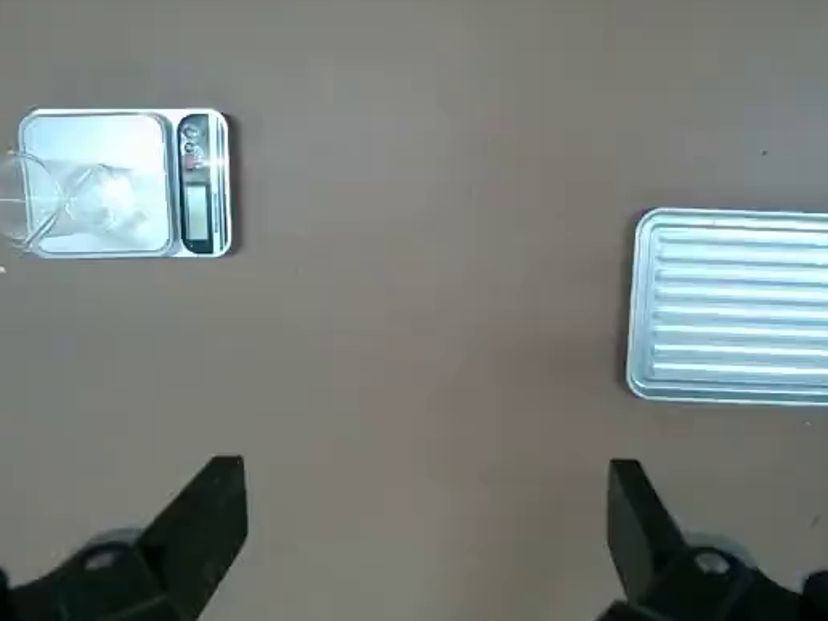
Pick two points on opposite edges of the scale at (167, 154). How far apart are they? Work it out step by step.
Physical span ≈ 14.7 cm
Opposite edges: (125, 109), (125, 257)
Apparent span = 257 - 109 = 148 px
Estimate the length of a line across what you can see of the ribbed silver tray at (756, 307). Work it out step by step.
Physical span ≈ 19.6 cm
Opposite edges: (755, 401), (762, 212)
Apparent span = √((762 - 755)² + (401 - 212)²) = 189 px
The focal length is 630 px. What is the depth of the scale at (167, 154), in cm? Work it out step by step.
Depth = focal length × physical span / apparent span = 630 × 14.7 / 148 = 62.6 cm
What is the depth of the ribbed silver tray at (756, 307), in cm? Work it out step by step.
Depth = focal length × physical span / apparent span = 630 × 19.6 / 189 = 65.3 cm
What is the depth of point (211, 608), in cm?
69.3
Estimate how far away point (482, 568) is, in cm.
68.1
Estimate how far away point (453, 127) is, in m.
0.627
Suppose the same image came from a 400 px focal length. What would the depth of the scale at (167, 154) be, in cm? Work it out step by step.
Depth = focal length × physical span / apparent span = 400 × 14.7 / 148 = 39.7 cm
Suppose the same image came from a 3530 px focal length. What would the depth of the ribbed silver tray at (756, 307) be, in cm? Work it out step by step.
Depth = focal length × physical span / apparent span = 3530 × 19.6 / 189 = 366.1 cm
